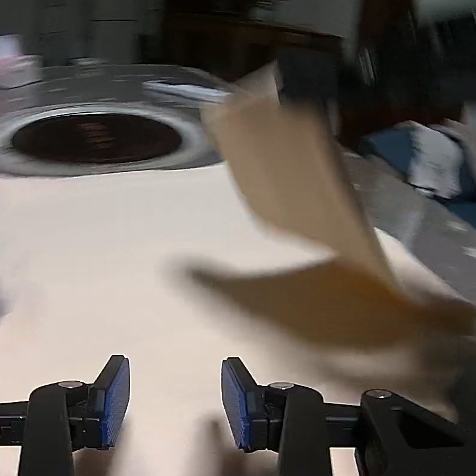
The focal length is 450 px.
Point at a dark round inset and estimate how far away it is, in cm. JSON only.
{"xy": [91, 136], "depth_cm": 55.9}
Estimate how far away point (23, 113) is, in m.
0.639
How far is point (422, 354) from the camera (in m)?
0.246
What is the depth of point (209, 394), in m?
0.211
